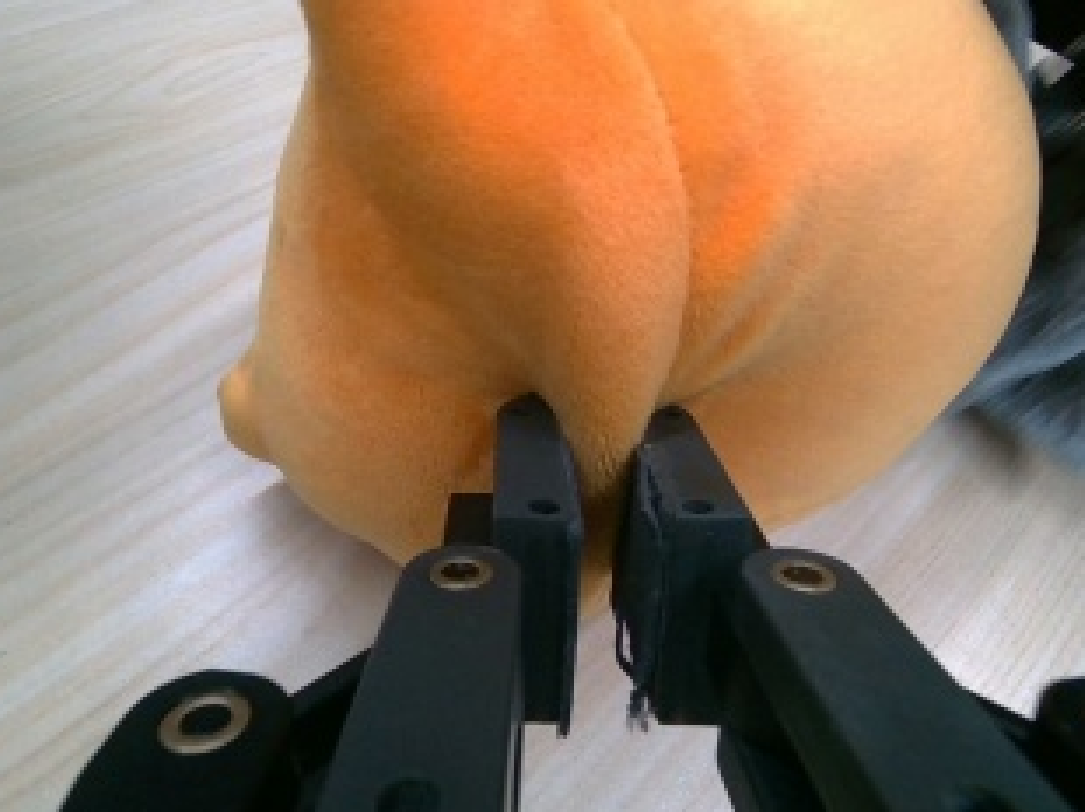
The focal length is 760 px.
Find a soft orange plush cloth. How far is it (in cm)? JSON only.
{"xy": [645, 204], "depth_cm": 9.5}
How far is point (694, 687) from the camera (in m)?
0.081
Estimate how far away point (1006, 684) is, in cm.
16.6
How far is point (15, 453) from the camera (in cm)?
16.5
